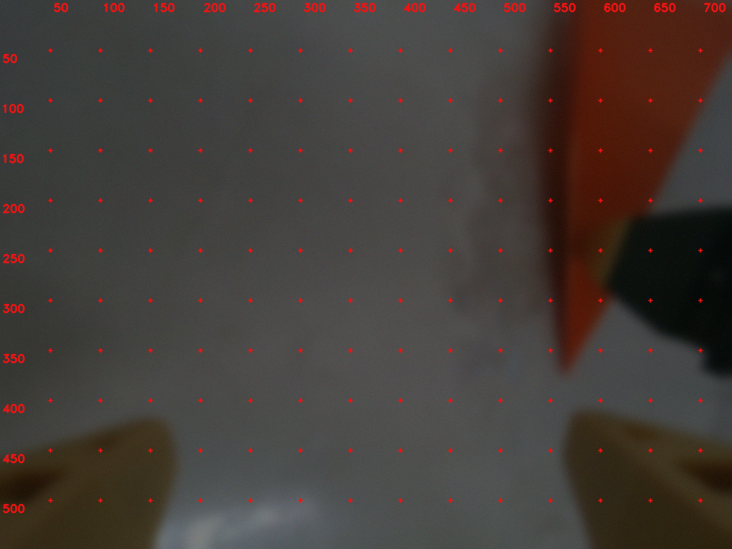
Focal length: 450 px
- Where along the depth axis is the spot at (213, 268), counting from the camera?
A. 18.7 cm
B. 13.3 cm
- B
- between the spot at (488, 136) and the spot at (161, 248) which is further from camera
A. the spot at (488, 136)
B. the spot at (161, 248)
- A
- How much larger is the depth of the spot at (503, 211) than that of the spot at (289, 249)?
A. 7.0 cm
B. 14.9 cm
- A
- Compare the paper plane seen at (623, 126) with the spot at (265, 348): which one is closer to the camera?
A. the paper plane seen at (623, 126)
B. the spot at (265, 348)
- B
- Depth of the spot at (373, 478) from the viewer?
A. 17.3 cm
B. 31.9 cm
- A
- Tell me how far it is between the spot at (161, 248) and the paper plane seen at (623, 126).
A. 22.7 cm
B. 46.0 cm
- A
